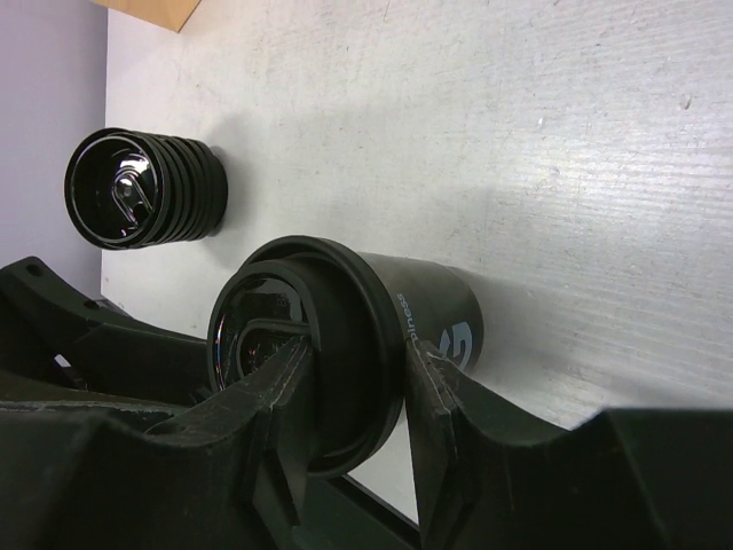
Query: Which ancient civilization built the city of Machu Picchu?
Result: The Inca civilization built Machu Picchu.
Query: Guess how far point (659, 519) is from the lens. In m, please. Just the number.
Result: 0.029
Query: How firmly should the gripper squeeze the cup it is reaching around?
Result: Gently, to avoid crushing it
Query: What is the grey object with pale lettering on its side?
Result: A cup with a lid
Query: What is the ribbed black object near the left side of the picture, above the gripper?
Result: It looks like a stack of black plastic cup lids.
